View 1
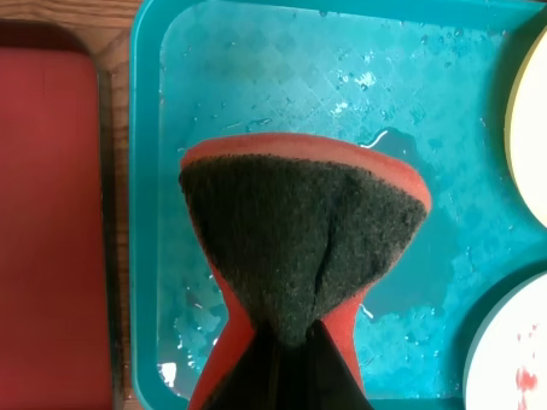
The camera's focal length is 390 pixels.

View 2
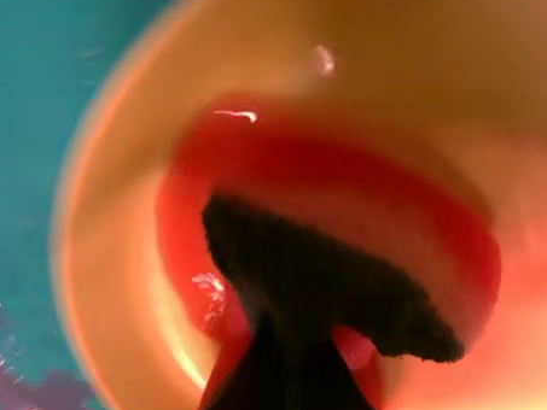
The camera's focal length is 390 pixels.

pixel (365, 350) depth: 9.8 centimetres
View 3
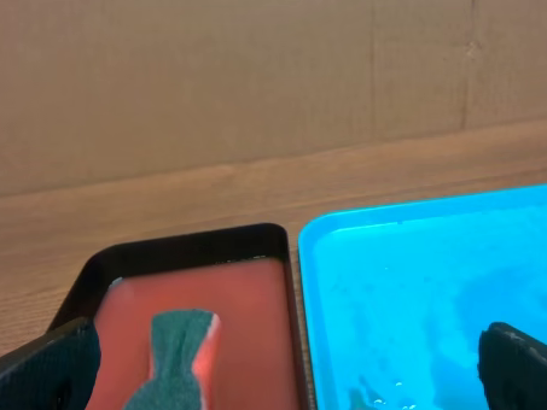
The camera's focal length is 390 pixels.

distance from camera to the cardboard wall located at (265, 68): 56.2 centimetres
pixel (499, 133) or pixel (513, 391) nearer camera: pixel (513, 391)
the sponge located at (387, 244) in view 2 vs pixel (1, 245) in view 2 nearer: the sponge located at (387, 244) in view 2
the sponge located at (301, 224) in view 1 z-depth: 8.5 centimetres
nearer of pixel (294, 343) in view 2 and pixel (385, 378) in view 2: pixel (294, 343) in view 2
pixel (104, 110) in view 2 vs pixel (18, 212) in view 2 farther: pixel (18, 212) in view 2
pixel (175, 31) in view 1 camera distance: 23.5 centimetres
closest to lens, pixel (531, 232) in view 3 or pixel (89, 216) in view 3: pixel (531, 232) in view 3
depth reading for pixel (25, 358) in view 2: 15.3 centimetres
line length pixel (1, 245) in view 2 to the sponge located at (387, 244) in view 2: 11.5 centimetres
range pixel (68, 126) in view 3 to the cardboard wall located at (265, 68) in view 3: 30.7 centimetres
